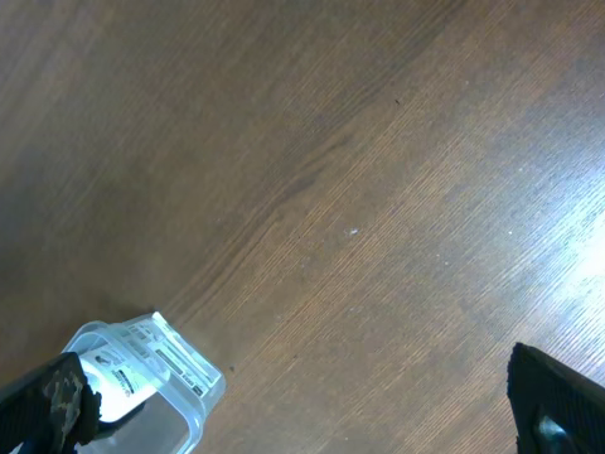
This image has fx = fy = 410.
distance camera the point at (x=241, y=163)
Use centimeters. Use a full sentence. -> Along the camera's viewing axis, the point at (x=241, y=163) is 40.0 cm out.
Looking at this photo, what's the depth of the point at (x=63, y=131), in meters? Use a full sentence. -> The camera is separated from the point at (x=63, y=131) by 0.430 m.
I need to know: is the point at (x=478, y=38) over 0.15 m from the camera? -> Yes.
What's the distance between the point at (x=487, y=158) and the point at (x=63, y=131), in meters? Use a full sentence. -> The point at (x=487, y=158) and the point at (x=63, y=131) are 0.429 m apart.
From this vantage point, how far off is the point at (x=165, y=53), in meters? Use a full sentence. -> Along the camera's viewing axis, the point at (x=165, y=53) is 0.409 m out.
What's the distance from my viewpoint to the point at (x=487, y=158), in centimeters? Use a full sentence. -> The distance from the camera to the point at (x=487, y=158) is 36.5 cm.
